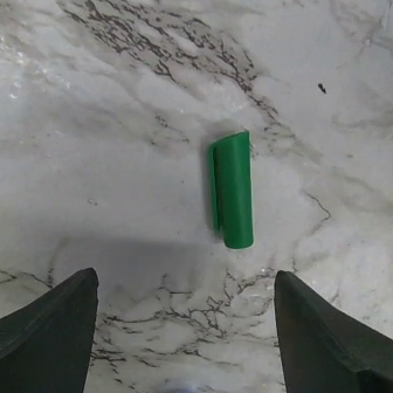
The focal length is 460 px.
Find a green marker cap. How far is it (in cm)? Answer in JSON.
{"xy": [231, 187], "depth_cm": 16.2}
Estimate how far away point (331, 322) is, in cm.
9.9
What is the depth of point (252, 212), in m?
0.169
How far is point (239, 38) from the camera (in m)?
0.159
